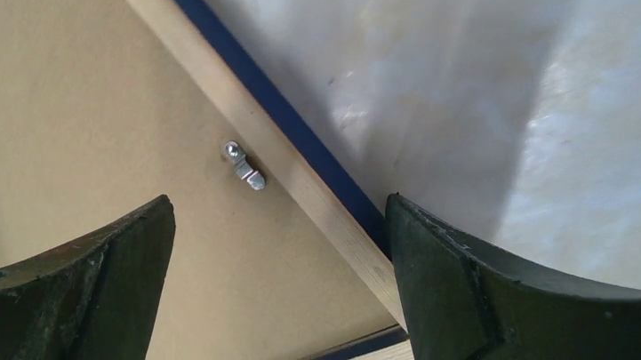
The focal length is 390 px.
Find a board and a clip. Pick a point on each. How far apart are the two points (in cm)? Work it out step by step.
Board: pixel (46, 93), depth ≈ 19.6 cm
Clip: pixel (244, 164), depth ≈ 16.6 cm
Difference in the image plane ≈ 11.1 cm
Depth difference = 19.6 - 16.6 = 3.0 cm
Distance = sqrt(difference in the image plane^2 + depth difference^2) = sqrt(11.1^2 + 3.0^2) = 11.5 cm
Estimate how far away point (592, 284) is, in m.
0.068
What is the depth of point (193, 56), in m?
0.150
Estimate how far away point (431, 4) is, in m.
0.120
